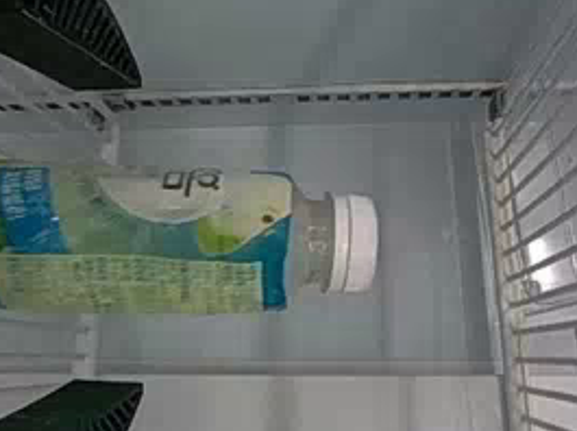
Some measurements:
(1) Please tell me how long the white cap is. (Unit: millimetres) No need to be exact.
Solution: 36
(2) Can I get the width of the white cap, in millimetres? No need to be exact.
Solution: 17
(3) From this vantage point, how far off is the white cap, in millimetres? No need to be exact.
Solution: 179
